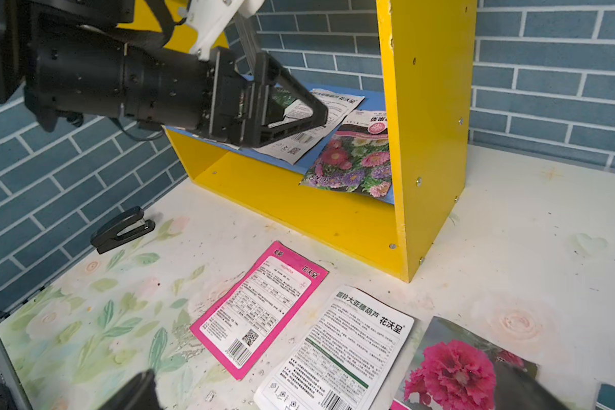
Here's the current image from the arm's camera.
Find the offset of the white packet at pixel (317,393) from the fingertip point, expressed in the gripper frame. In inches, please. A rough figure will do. 0 inches to the left, 11 inches down and 7 inches forward to get there.
